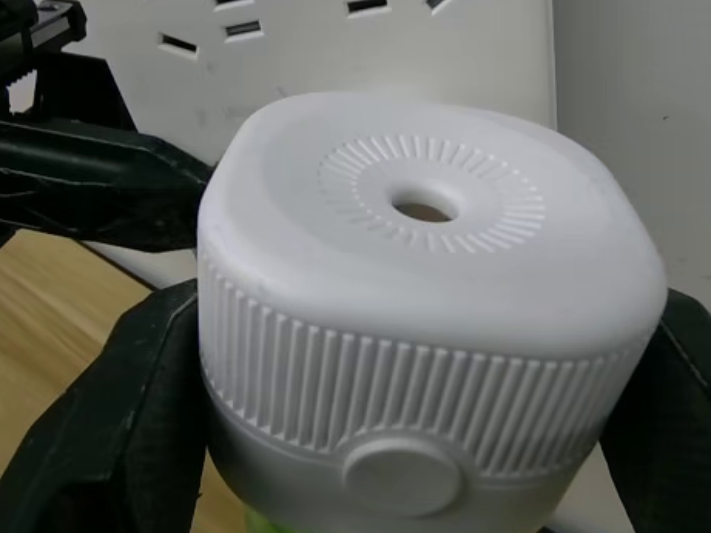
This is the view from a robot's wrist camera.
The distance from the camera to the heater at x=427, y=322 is 60mm.
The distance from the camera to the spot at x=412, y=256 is 67mm.
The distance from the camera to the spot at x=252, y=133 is 85mm.
